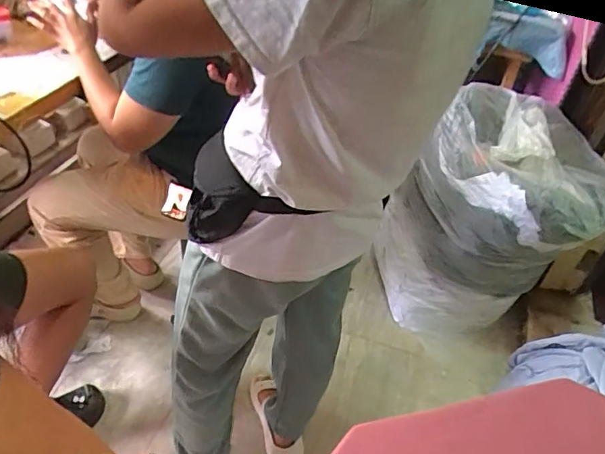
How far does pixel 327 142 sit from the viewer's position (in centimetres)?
56.6

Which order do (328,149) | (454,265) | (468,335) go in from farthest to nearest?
(468,335) > (454,265) > (328,149)

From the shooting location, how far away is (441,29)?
0.511 meters

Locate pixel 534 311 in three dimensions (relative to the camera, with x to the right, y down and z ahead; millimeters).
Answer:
(830, 301, 1734)

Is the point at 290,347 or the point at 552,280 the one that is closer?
the point at 290,347

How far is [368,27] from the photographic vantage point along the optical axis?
43.3 cm

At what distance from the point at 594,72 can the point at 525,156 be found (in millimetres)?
410

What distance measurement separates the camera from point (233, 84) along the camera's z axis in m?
0.689

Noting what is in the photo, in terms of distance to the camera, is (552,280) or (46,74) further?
(552,280)

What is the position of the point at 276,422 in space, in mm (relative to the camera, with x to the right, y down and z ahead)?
(-60, 457, 1159)

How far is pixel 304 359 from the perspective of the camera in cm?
104.7

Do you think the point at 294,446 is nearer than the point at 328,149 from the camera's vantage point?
No

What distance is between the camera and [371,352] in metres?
1.454

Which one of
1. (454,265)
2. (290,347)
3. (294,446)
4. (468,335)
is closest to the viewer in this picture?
(290,347)

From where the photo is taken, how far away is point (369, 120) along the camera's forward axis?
530 millimetres

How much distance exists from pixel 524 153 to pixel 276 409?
0.880 m

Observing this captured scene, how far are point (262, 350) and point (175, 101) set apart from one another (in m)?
0.840

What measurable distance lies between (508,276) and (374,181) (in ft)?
3.163

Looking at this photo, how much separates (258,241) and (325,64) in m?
0.272

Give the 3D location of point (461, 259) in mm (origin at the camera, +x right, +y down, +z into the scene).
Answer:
(450, 91, 1380)

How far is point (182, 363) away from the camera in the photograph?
0.886 meters

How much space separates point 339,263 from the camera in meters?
0.738

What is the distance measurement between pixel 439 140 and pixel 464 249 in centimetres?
34.0
